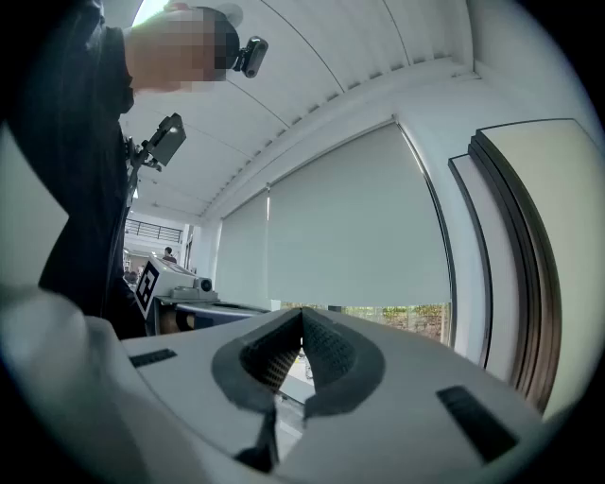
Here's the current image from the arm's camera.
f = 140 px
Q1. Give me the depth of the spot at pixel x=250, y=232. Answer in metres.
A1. 2.13 m.

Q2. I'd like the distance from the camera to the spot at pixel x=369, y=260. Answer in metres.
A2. 1.04 m.

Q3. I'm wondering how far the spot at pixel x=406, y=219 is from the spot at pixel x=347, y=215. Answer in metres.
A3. 0.48 m.

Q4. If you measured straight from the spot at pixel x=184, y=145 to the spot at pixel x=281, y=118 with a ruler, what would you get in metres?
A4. 1.35 m.

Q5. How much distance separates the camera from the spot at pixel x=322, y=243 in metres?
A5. 1.32 m.

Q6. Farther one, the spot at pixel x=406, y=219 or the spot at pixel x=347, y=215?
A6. The spot at pixel x=347, y=215.

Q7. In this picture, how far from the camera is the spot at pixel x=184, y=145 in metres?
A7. 1.38 m.

